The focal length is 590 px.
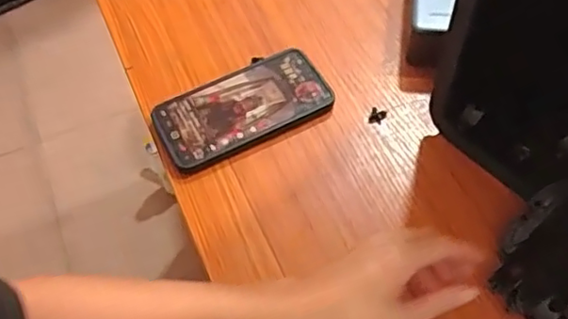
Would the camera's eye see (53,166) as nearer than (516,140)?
No

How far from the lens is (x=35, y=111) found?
4.529ft

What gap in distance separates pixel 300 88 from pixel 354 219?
14.5cm

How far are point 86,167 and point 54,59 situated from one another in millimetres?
310

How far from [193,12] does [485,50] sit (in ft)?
1.088

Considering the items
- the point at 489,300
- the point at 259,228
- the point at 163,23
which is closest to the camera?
the point at 489,300

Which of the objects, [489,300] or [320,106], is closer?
[489,300]

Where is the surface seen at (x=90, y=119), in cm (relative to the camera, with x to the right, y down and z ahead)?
(-44.1, -9.0, 136.1)

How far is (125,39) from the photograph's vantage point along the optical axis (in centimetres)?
63.7

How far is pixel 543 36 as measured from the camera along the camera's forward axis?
45.5 centimetres

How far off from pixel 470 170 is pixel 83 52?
3.775 ft

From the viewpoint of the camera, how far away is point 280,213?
504 mm

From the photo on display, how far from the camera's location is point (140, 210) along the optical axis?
123.4 cm

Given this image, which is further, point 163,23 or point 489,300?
point 163,23

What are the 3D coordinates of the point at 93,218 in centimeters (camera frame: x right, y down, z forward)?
(-39.4, 12.3, 123.5)

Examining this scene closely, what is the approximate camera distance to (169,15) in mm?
656

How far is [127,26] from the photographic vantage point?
0.645 meters

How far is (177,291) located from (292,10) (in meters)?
0.369

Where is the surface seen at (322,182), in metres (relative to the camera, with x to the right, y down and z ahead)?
(0.034, 0.020, 0.520)

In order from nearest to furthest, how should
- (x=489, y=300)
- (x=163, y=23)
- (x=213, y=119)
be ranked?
(x=489, y=300) → (x=213, y=119) → (x=163, y=23)

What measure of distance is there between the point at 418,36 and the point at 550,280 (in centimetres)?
25.0

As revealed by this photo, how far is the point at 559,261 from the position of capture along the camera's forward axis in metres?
0.446

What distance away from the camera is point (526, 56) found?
0.470 metres
